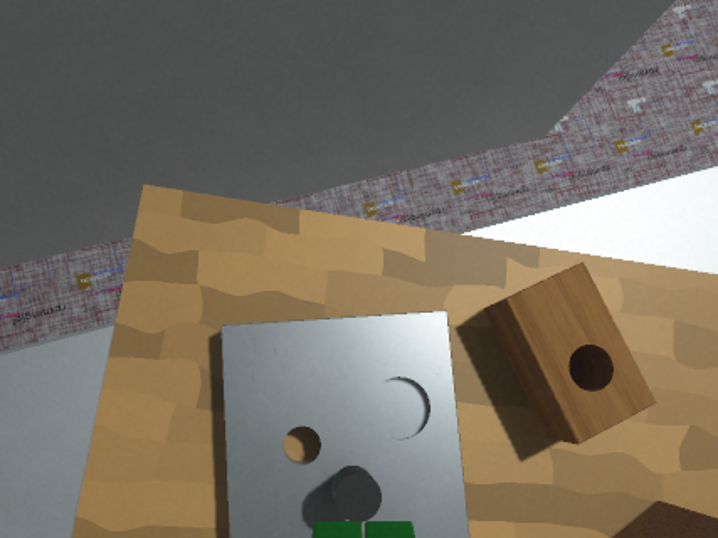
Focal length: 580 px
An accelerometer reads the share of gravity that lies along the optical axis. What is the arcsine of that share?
77 deg.

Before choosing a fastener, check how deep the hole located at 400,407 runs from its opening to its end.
0.4 centimeters.

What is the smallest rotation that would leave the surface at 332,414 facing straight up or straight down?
0 deg.

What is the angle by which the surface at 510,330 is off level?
90 deg.

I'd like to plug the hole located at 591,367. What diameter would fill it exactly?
1.9 centimeters.

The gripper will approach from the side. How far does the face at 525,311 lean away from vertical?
89 deg.

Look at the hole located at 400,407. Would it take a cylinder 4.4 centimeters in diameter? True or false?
False.

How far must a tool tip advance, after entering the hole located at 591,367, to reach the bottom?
2.6 centimeters.

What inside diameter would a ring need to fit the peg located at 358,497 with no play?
1.7 centimeters.

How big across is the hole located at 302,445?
1.5 centimeters.

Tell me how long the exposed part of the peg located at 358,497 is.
2.3 centimeters.

